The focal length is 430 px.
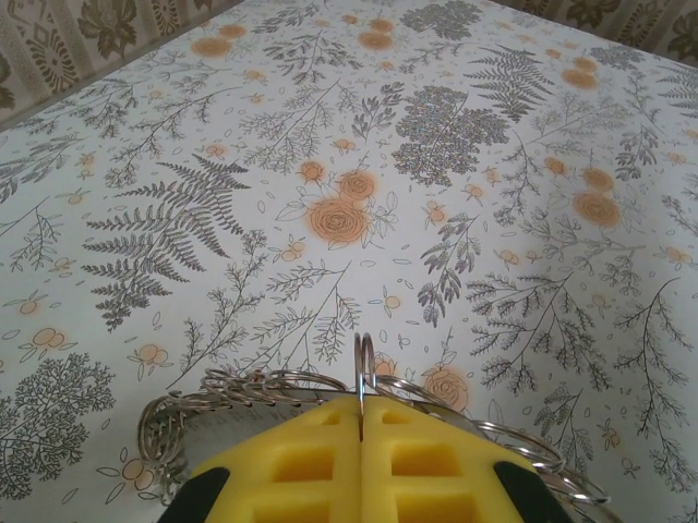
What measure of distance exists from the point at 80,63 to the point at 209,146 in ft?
0.60

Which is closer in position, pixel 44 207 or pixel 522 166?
pixel 44 207

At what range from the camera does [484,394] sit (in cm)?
24.8

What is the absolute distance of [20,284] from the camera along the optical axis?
0.847ft

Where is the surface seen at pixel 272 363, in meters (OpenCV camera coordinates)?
(-0.047, 0.059, 0.246)

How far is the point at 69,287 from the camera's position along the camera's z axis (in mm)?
261

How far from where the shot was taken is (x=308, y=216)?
12.48 inches

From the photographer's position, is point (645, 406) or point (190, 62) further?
point (190, 62)

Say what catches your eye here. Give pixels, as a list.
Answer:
- thin grey chain-like keyring [233, 382]

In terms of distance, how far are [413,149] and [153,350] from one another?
26.2cm

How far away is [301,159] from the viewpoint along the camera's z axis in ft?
1.16

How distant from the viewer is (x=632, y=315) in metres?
0.29

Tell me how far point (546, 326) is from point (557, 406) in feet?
0.18

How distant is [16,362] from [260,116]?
0.26 meters

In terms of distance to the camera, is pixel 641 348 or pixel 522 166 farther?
pixel 522 166

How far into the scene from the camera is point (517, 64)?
489 millimetres

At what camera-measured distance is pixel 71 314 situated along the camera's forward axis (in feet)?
0.82

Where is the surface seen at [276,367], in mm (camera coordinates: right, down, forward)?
(-44, 61, 245)
